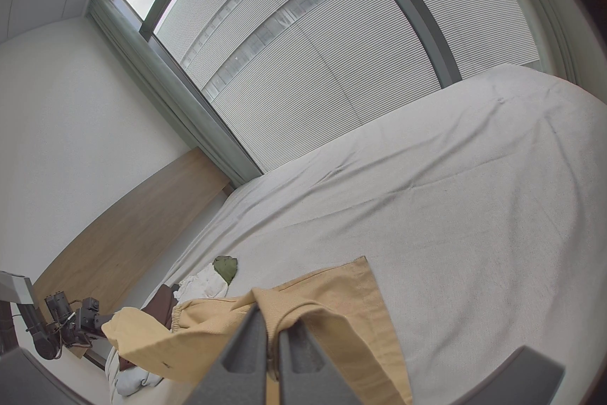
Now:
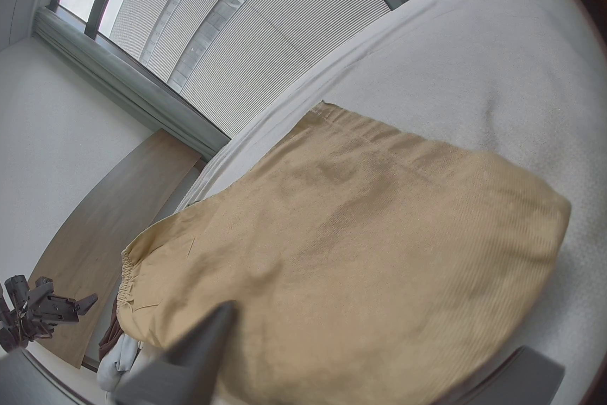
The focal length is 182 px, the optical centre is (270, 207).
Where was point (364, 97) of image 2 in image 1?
[393, 261]
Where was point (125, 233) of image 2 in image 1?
[149, 245]
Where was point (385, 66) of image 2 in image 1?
[418, 227]
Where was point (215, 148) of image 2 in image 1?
[244, 176]
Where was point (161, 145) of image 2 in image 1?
[195, 164]
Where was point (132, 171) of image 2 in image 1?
[164, 186]
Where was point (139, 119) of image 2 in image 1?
[178, 132]
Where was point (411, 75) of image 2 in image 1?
[429, 265]
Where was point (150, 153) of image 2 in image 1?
[183, 170]
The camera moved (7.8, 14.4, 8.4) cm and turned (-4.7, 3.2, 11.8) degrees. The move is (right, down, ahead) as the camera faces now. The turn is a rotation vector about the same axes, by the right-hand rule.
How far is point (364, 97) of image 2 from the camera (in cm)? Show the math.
Same point in image 1: (393, 261)
Lens distortion: too large to triangulate
Depth by eye ≈ 16.8 cm
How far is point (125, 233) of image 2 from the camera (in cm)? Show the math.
Same point in image 1: (149, 245)
Lens distortion: too large to triangulate
Depth by eye ≈ 78.8 cm
